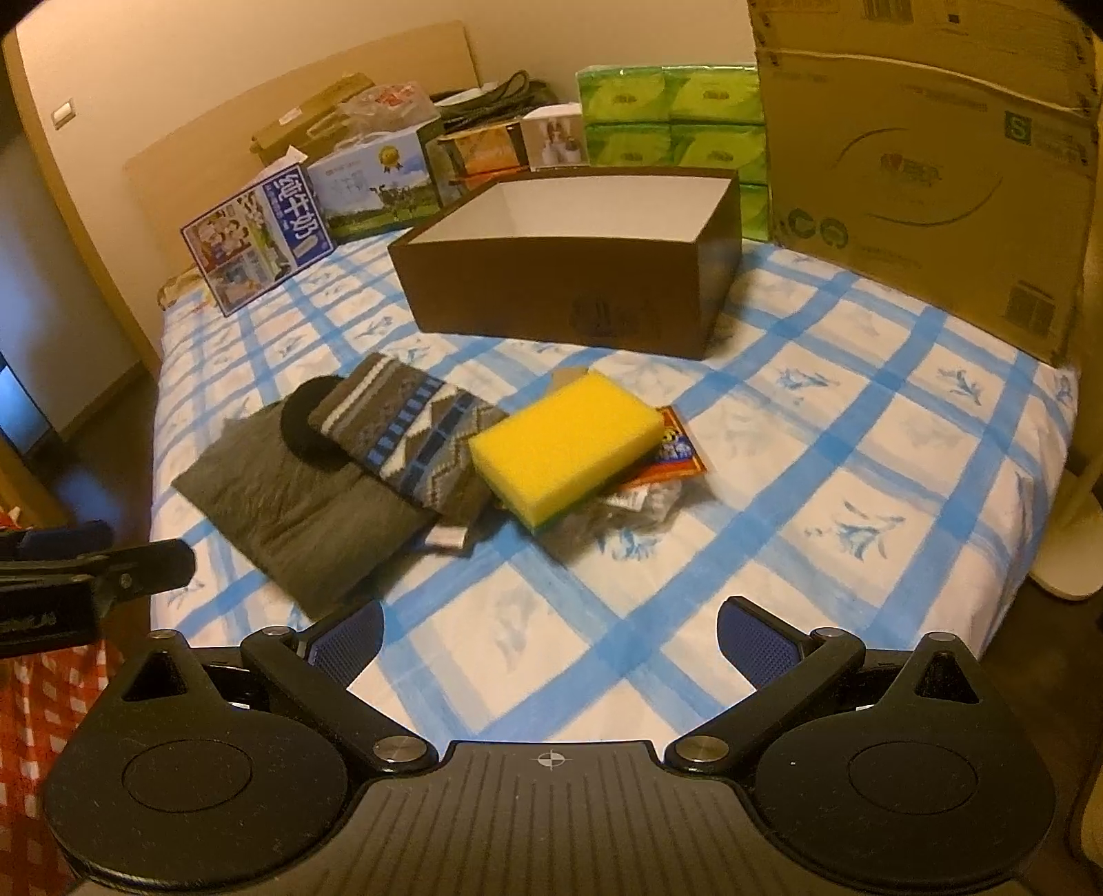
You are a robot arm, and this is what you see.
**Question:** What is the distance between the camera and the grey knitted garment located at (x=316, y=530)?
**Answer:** Approx. 31.4 cm.

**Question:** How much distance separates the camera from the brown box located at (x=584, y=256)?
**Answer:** Approx. 42.3 cm.

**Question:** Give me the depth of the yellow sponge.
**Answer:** Approx. 32.2 cm.

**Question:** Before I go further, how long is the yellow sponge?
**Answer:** Approx. 11.3 cm.

